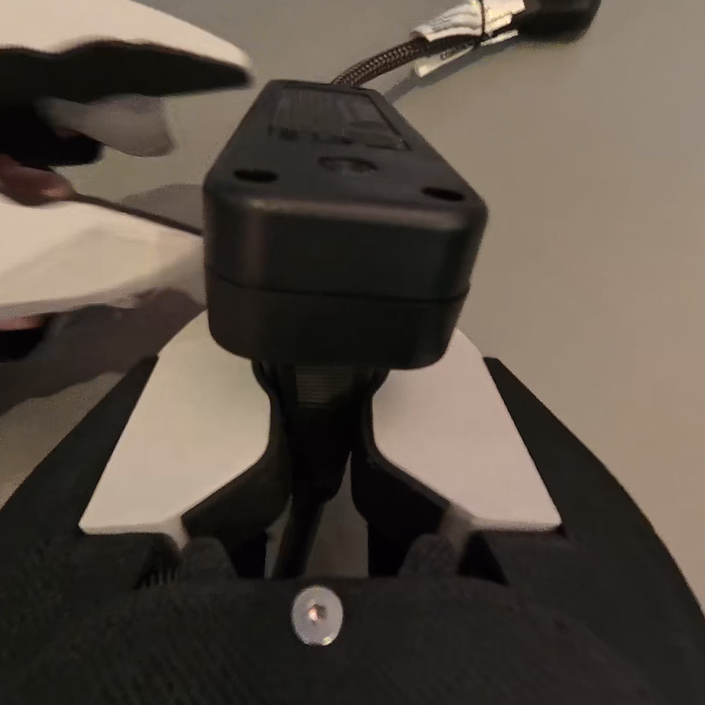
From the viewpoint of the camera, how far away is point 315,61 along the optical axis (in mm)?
241

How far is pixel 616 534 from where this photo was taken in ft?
0.223

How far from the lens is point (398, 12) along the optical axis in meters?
0.239

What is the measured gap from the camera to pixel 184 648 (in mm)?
50

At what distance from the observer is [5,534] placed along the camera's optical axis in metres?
0.062

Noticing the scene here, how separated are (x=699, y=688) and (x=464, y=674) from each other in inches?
1.02

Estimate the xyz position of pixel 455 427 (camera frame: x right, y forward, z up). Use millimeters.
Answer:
(17, 82, -12)

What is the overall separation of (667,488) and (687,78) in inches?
6.64

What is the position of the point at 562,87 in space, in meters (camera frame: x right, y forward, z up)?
(0.095, 0.199, 0.124)

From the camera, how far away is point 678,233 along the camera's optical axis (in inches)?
6.59

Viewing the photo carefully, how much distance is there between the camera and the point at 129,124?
0.416 ft

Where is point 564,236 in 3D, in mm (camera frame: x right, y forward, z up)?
(81, 176, 47)

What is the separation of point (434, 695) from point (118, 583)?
3.9 centimetres

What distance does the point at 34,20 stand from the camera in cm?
8.9

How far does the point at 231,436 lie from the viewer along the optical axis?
0.255 feet

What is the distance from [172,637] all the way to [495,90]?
238 mm
